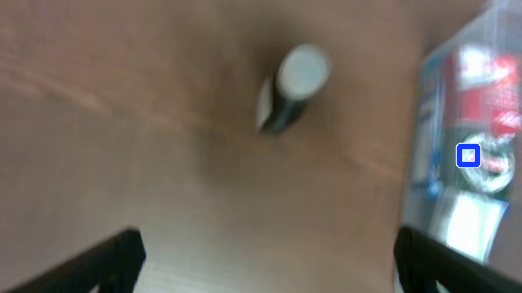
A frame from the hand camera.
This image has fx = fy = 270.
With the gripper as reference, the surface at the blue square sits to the right.
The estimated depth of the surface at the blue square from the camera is 25.7 centimeters.
